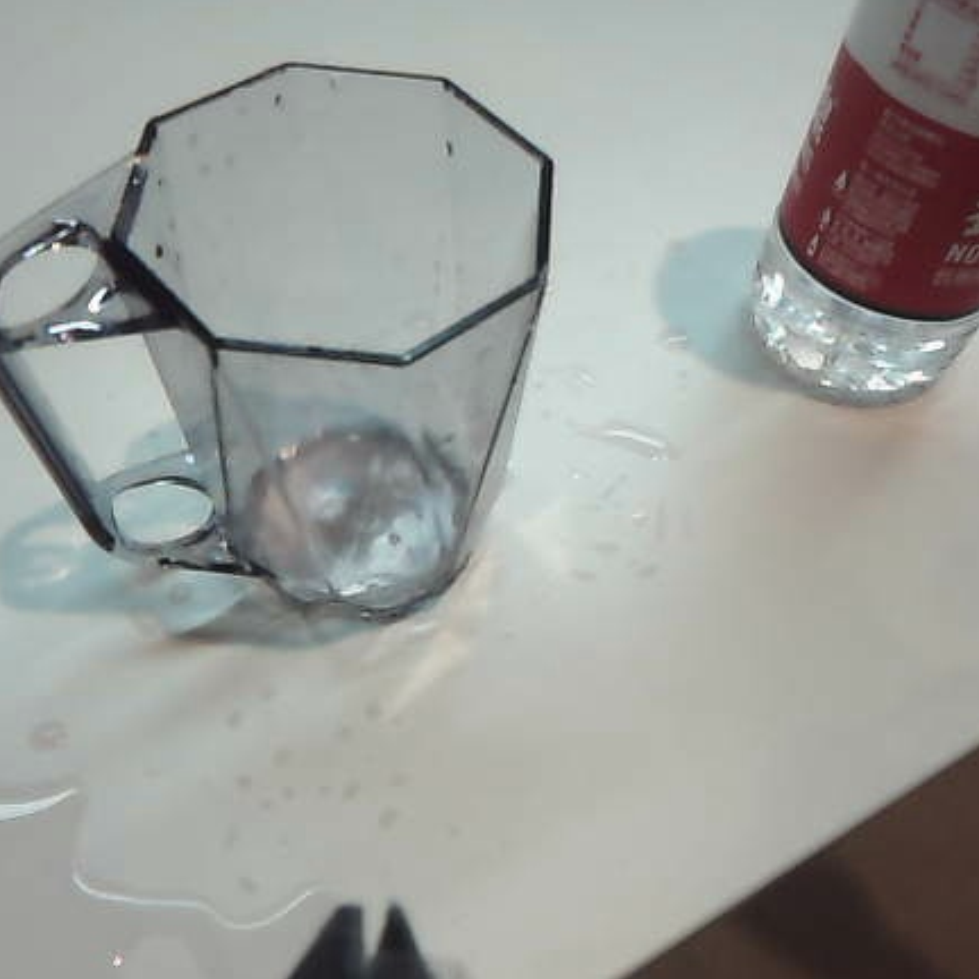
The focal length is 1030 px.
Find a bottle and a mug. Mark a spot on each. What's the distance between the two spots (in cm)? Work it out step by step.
Bottle: at (966, 100), depth ≈ 22.5 cm
Mug: at (318, 239), depth ≈ 23.0 cm
Offset in the image plane ≈ 14.4 cm
Depth offset = 23.0 - 22.5 = 0.5 cm
Total distance = √(offset in the image plane² + depth offset²) = √(14.4² + 0.5²) = 14.4 cm
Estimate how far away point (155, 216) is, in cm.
19.2
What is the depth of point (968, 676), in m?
0.255
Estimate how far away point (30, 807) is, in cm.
22.5
